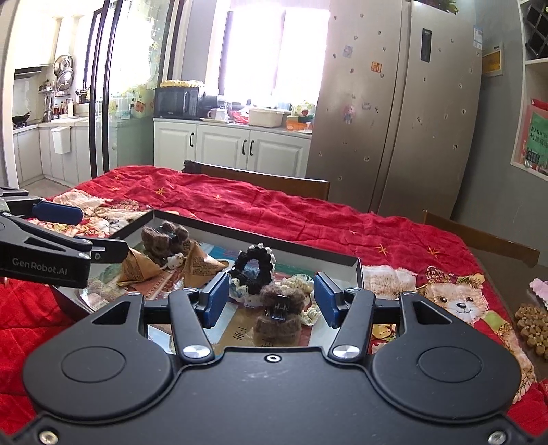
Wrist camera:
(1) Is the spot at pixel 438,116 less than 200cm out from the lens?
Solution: yep
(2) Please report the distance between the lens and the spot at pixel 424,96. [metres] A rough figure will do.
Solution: Roughly 1.05m from the viewpoint.
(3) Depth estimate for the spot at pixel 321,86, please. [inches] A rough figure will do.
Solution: Its depth is about 47in.
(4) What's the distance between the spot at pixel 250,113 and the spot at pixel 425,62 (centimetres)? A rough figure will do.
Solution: Estimated: 125cm.
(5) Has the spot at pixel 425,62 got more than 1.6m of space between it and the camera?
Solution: nope
